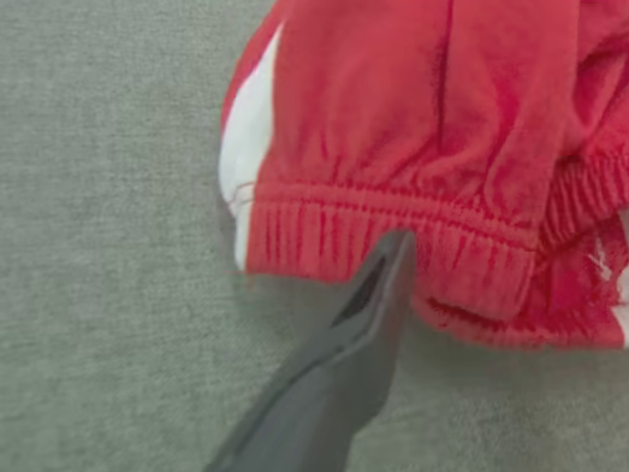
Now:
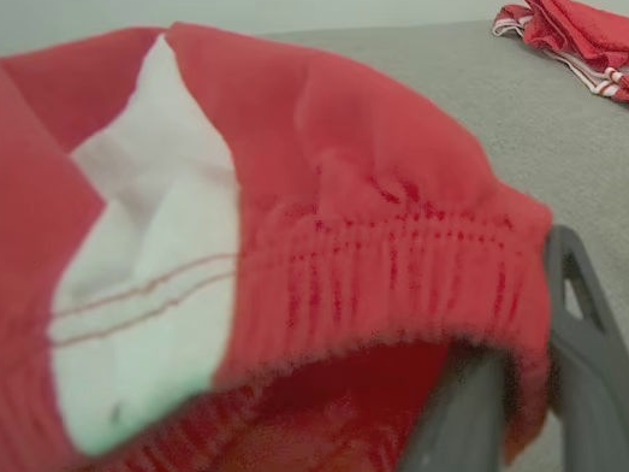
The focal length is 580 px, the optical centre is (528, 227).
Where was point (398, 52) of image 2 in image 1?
out of view
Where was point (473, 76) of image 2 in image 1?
out of view
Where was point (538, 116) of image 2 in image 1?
out of view
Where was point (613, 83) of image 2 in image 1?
out of view
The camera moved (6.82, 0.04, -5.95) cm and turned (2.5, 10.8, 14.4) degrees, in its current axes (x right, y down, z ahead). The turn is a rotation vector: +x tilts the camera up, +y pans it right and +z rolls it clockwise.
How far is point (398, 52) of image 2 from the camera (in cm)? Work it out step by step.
Match in image 1: out of view, so can't triangulate
Depth by eye ≈ 42.9 cm
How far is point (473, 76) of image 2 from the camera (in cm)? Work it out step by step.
Match in image 1: out of view, so can't triangulate
Depth by eye ≈ 42.1 cm
